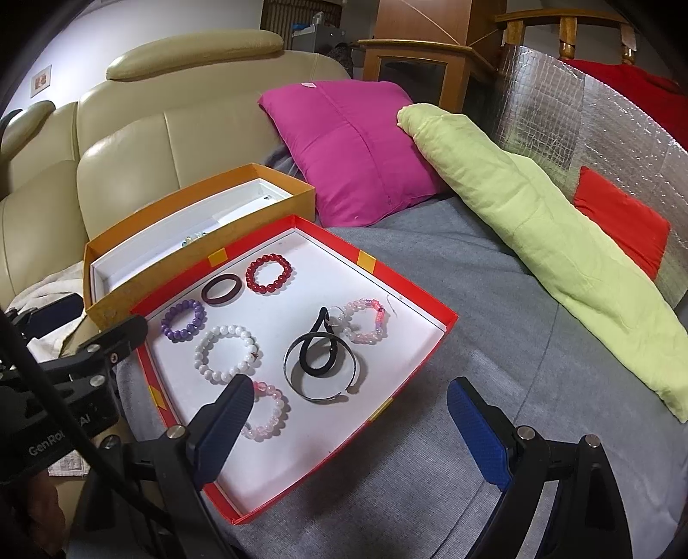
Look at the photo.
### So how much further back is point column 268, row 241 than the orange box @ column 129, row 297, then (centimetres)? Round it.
12 centimeters

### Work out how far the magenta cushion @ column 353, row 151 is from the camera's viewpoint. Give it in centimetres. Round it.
38 centimeters

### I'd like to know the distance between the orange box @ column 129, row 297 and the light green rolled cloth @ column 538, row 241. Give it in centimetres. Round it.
55 centimeters

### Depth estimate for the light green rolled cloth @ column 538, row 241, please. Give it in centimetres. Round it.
32 centimeters

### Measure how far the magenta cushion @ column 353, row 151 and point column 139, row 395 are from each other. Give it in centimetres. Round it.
46 centimeters

